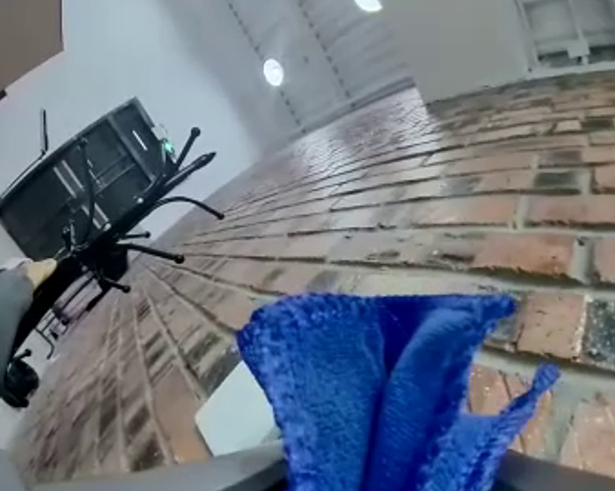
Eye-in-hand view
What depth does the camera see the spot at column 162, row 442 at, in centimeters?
Around 22.1 cm
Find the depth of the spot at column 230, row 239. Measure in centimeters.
Around 73.3 cm
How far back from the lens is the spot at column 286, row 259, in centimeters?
Around 39.3 cm
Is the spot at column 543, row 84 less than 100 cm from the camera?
Yes
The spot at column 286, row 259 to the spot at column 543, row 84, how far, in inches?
Around 30.1 in
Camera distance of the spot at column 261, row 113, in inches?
Around 189.6 in
